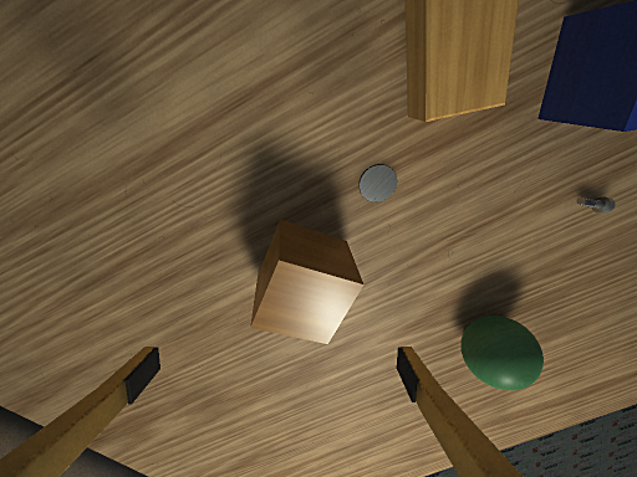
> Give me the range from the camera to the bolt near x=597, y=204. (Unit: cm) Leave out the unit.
19.4
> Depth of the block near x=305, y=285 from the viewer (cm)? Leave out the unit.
15.0
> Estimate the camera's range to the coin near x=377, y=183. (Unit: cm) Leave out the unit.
17.7
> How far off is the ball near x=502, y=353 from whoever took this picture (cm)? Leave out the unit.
20.7
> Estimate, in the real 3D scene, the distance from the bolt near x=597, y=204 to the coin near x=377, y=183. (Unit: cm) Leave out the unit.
15.7
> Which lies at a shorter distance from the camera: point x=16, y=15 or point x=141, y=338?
point x=16, y=15
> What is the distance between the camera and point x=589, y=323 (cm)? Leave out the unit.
27.1
